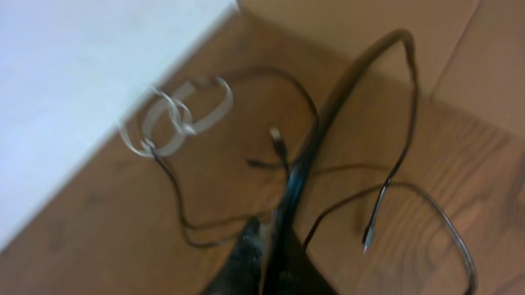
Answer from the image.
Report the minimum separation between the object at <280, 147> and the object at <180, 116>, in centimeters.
9.2 centimetres.
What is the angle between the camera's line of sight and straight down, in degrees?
28 deg.
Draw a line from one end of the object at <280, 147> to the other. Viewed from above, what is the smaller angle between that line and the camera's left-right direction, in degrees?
73 deg.
